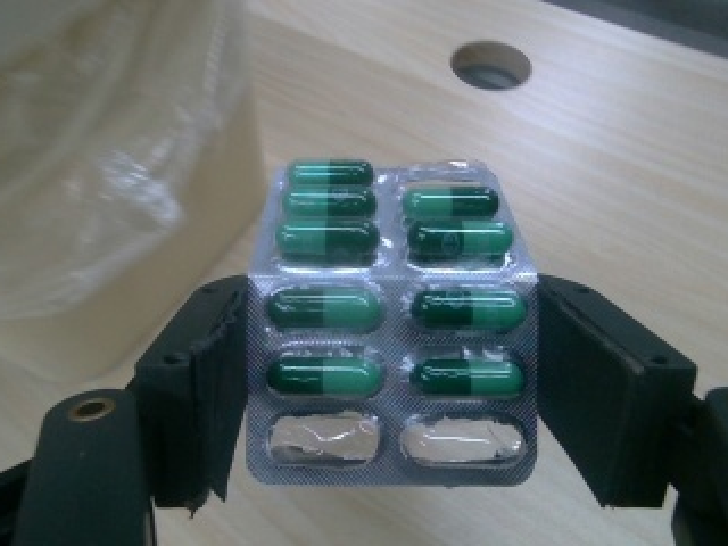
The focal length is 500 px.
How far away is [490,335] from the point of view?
87 millimetres

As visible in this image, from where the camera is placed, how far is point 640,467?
7.1cm

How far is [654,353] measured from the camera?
70 mm

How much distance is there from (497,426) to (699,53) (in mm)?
343

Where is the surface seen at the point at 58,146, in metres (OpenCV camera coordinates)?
(-0.080, -0.033, 0.125)

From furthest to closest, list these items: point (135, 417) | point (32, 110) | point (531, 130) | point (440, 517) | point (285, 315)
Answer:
point (531, 130)
point (440, 517)
point (32, 110)
point (285, 315)
point (135, 417)

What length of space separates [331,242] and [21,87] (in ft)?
0.285

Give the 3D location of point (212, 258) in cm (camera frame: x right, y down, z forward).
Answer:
(-7.0, -0.7, 22.7)

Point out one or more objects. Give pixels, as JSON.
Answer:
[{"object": "clear plastic liner", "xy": [32, 194]}]

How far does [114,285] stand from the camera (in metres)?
0.178

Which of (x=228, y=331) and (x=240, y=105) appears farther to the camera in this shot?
(x=240, y=105)

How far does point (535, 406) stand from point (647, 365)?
25 millimetres

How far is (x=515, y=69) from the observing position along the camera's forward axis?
1.048 feet

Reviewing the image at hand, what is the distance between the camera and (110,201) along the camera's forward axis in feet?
0.445

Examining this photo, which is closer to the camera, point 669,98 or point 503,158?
point 503,158

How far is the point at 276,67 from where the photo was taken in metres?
0.308

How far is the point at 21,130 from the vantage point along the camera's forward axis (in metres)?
0.116

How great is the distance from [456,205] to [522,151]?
0.198m
